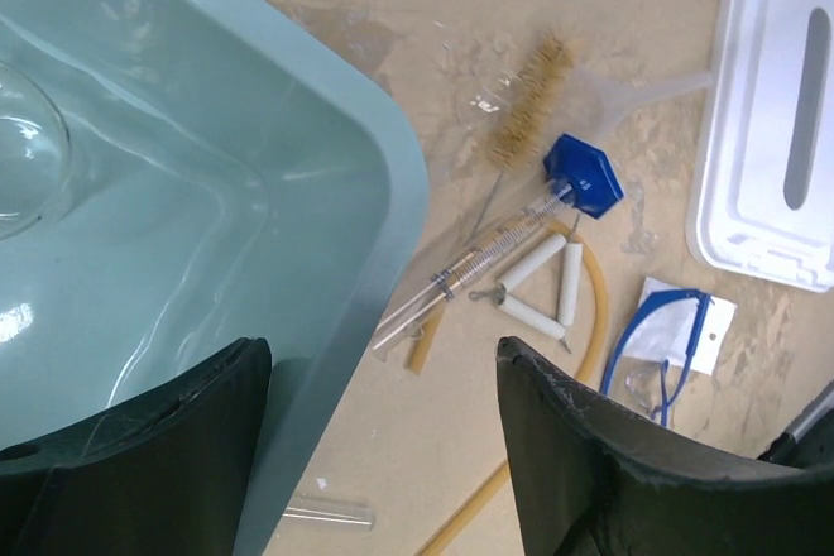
one word, left or right: which side of the teal bin at pixel <233, 233> is the amber rubber tubing at pixel <482, 495> on in the picture? right
Does the amber rubber tubing at pixel <482, 495> need to move down or up in the image so that it reaches the teal bin at pixel <233, 233>? up
